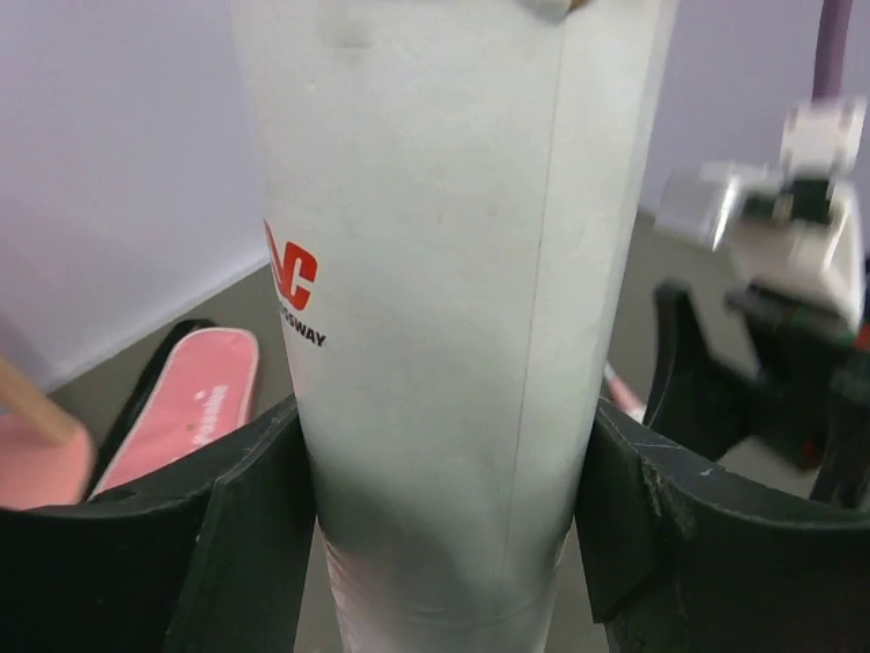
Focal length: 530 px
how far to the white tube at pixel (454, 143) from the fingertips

9.4 cm

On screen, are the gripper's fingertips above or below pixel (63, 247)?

below

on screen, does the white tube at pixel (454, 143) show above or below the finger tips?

above

